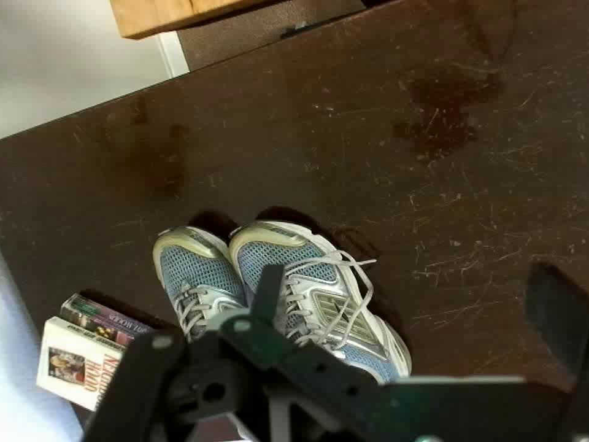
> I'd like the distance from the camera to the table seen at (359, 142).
0.482 metres
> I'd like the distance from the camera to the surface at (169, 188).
0.570 metres
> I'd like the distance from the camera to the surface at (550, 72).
0.409 metres
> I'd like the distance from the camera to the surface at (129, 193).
0.589 metres
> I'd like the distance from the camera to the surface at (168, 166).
0.563 metres
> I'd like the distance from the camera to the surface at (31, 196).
0.636 metres
